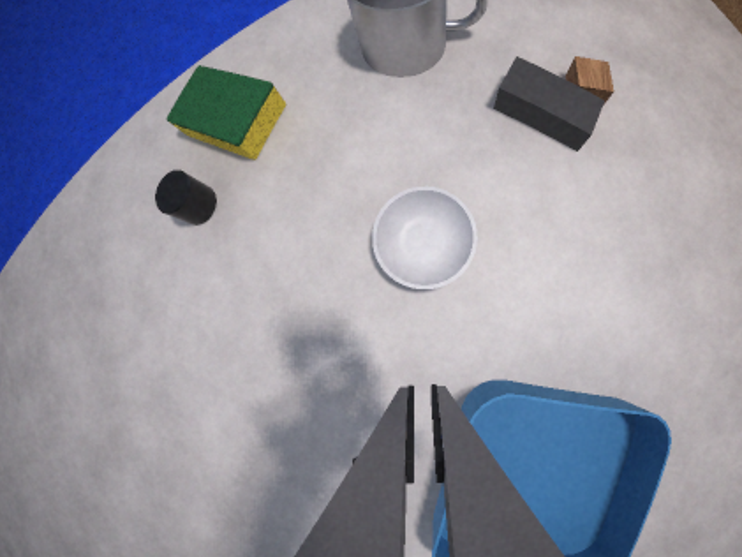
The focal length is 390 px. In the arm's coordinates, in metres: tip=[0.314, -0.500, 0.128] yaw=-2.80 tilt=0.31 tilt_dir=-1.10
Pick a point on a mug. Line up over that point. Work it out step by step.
Mug: pixel (408, 29)
Going straight down, the gripper lands at: (430, 346)
Offset right in the picture ≈ -0.008 m
Offset up in the picture ≈ 0.241 m
Picture right, in the arm's axes = (cos(yaw), sin(yaw)) = (cos(-2.80), sin(-2.80)) = (-0.942, -0.335)
Picture up, in the arm's axes = (-sin(yaw), cos(yaw)) = (0.335, -0.942)
Move = offset right × picture right + offset up × picture up = -0.008 × (-0.942, -0.335) + 0.241 × (0.335, -0.942) = (0.088, -0.224) m
Goal = tip + move = (0.314, -0.500) + (0.088, -0.224) = (0.402, -0.724) m
Distance to move = √(0.088² + (-0.224)²) = 0.241 m
Already lined up (within 0.02 m)? 0.241 ≥ 0.02, so no
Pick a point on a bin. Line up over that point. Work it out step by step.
Bin: pixel (570, 469)
Going straight down, the gripper lands at: (430, 346)
Offset right in the picture ≈ 0.116 m
Offset up in the picture ≈ -0.112 m
Picture right, in the arm's axes = (cos(yaw), sin(yaw)) = (cos(-2.80), sin(-2.80)) = (-0.942, -0.335)
Picture up, in the arm's axes = (-sin(yaw), cos(yaw)) = (0.335, -0.942)
Move = offset right × picture right + offset up × picture up = 0.116 × (-0.942, -0.335) + (-0.112) × (0.335, -0.942) = (-0.147, 0.067) m
Goal = tip + move = (0.314, -0.500) + (-0.147, 0.067) = (0.167, -0.433) m
Distance to move = √((-0.147)² + 0.067²) = 0.162 m
Already lined up (within 0.02 m)? 0.162 ≥ 0.02, so no
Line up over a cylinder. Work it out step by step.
Cylinder: pixel (185, 198)
Going straight down, the gripper lands at: (430, 346)
Offset right in the picture ≈ -0.195 m
Offset up in the picture ≈ 0.120 m
Picture right, in the arm's axes = (cos(yaw), sin(yaw)) = (cos(-2.80), sin(-2.80)) = (-0.942, -0.335)
Picture up, in the arm's axes = (-sin(yaw), cos(yaw)) = (0.335, -0.942)
Move = offset right × picture right + offset up × picture up = -0.195 × (-0.942, -0.335) + 0.120 × (0.335, -0.942) = (0.224, -0.048) m
Goal = tip + move = (0.314, -0.500) + (0.224, -0.048) = (0.538, -0.548) m
Distance to move = √(0.224² + (-0.048)²) = 0.229 m
Already lined up (within 0.02 m)? 0.229 ≥ 0.02, so no
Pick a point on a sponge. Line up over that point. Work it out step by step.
Sponge: pixel (228, 110)
Going straight down, the gripper lands at: (430, 346)
Offset right in the picture ≈ -0.167 m
Offset up in the picture ≈ 0.202 m
Picture right, in the arm's axes = (cos(yaw), sin(yaw)) = (cos(-2.80), sin(-2.80)) = (-0.942, -0.335)
Picture up, in the arm's axes = (-sin(yaw), cos(yaw)) = (0.335, -0.942)
Move = offset right × picture right + offset up × picture up = -0.167 × (-0.942, -0.335) + 0.202 × (0.335, -0.942) = (0.225, -0.134) m
Goal = tip + move = (0.314, -0.500) + (0.225, -0.134) = (0.539, -0.634) m
Distance to move = √(0.225² + (-0.134)²) = 0.262 m
Already lined up (within 0.02 m)? 0.262 ≥ 0.02, so no
